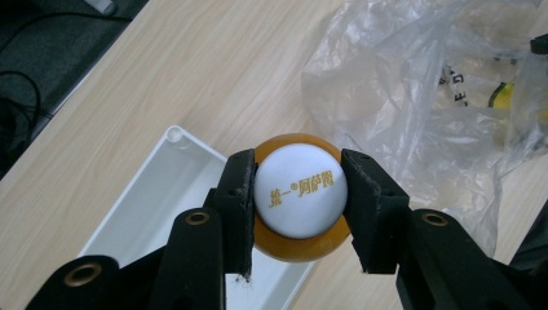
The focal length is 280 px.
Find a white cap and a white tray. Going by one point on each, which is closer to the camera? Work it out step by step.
White cap: pixel (301, 190), depth: about 9.1 cm
White tray: pixel (180, 172), depth: about 36.4 cm
Comparison: 9.1 < 36.4
Answer: white cap
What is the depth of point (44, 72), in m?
1.22
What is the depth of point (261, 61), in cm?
39.6
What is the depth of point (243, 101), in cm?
38.8
